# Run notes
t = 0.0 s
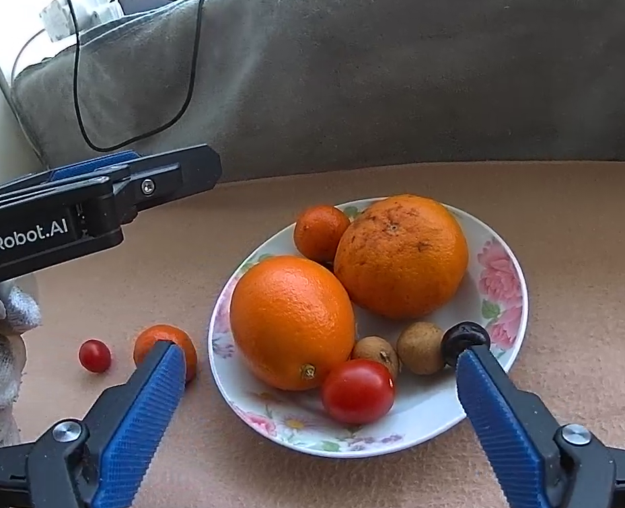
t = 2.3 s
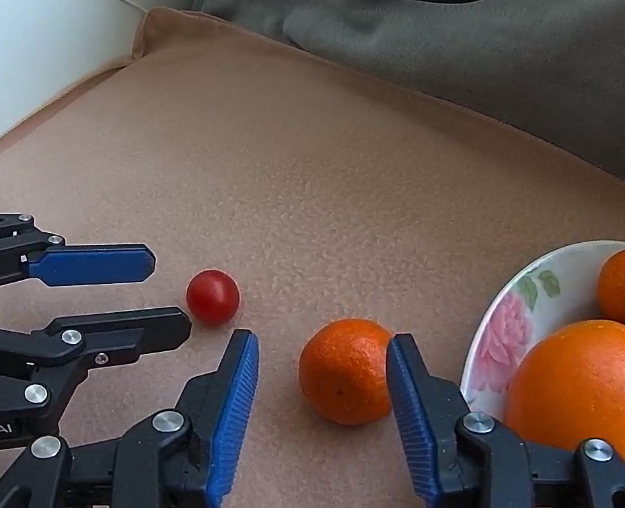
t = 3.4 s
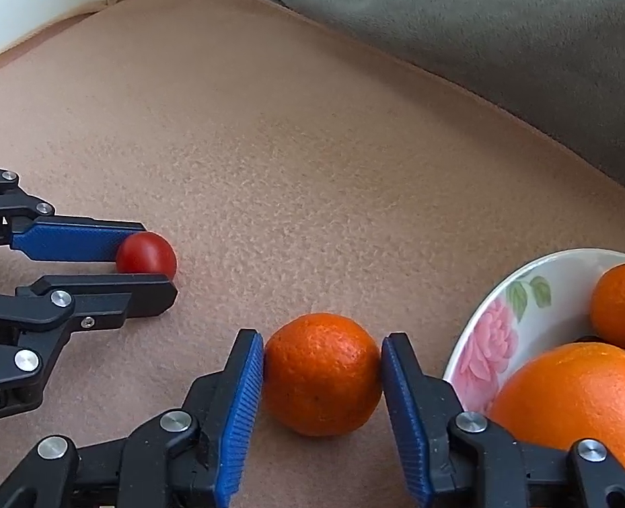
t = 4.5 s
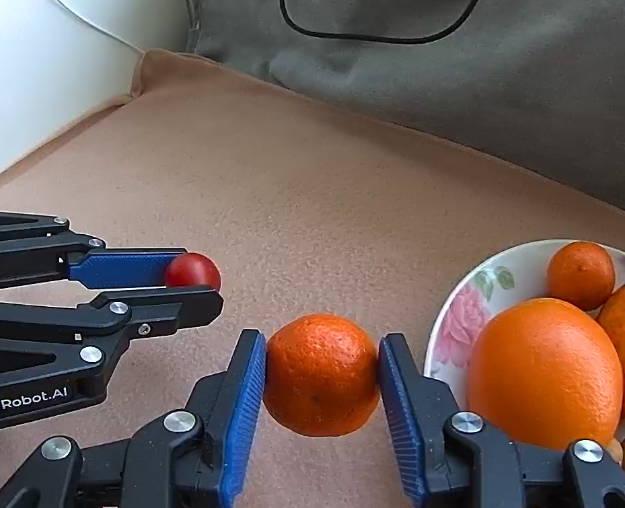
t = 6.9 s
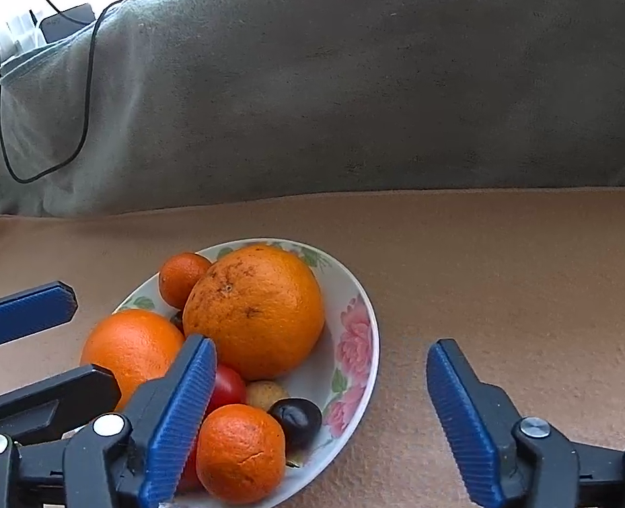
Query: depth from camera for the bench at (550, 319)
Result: The depth is 0.193 m.
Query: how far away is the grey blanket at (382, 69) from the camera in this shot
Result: Close to 0.223 m.
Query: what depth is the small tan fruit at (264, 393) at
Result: Depth: 0.191 m.
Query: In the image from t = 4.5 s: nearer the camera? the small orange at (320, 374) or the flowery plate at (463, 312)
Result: It's the small orange.
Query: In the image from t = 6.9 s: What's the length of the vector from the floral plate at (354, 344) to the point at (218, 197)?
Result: Approximately 0.182 m.
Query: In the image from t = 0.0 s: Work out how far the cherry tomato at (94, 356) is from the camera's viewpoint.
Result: That's 0.266 m.
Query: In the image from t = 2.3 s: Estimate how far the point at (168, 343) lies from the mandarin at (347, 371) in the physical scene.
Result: It comes to 0.069 m.
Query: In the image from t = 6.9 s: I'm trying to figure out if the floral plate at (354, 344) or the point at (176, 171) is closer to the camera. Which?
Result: The floral plate at (354, 344) is in front.
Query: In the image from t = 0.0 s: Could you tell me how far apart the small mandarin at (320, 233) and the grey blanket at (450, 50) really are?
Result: My estimate is 0.155 m.
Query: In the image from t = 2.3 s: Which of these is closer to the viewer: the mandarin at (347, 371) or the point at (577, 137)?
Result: The mandarin at (347, 371).
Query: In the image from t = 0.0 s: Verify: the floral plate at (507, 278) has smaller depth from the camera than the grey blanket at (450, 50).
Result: yes
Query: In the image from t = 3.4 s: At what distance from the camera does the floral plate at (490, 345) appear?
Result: Maybe 0.130 m.
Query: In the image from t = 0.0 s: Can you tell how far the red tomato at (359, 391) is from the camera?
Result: Close to 0.173 m.
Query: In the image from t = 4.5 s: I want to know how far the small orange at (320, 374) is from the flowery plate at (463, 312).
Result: About 0.095 m apart.
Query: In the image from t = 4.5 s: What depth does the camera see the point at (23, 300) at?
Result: Roughly 0.232 m.
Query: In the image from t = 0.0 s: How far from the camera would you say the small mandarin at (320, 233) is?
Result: Roughly 0.251 m.
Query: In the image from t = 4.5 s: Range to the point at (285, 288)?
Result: Roughly 0.232 m from the viewpoint.
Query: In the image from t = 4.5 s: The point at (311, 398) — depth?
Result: 0.116 m from the camera.
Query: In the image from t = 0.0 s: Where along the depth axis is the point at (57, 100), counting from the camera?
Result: Estimated at 0.398 m.
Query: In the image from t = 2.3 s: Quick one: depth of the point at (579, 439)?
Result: I'd estimate 0.092 m.
